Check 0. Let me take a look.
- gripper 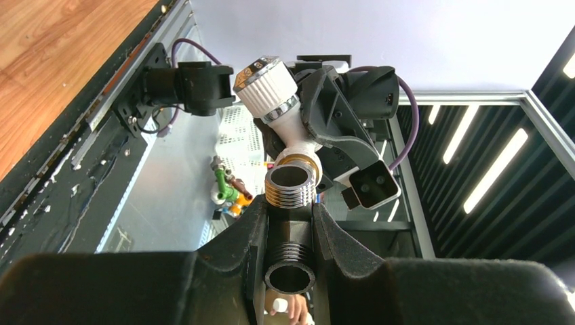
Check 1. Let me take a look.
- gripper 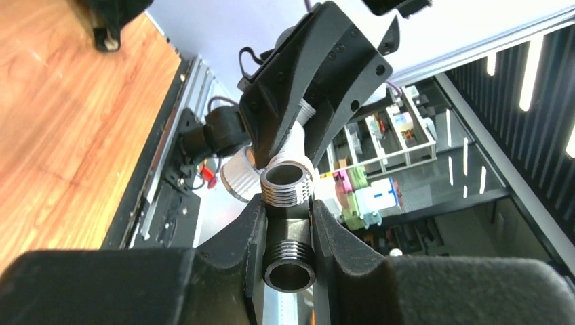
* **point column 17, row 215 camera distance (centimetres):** 29.0
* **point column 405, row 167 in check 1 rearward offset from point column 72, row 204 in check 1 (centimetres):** 401.6
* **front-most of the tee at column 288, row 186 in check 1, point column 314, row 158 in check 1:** tee at column 288, row 186 in check 1
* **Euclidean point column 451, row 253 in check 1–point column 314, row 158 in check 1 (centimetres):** 458.3
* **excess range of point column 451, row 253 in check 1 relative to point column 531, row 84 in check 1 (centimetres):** 113.0
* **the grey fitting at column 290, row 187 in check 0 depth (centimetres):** 12.0
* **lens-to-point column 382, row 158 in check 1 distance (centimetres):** 427.5
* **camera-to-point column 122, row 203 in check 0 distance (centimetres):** 45.2
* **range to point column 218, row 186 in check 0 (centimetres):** 82.6
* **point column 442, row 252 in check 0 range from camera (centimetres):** 370.6
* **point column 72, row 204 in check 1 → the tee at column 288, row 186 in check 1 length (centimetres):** 34.7
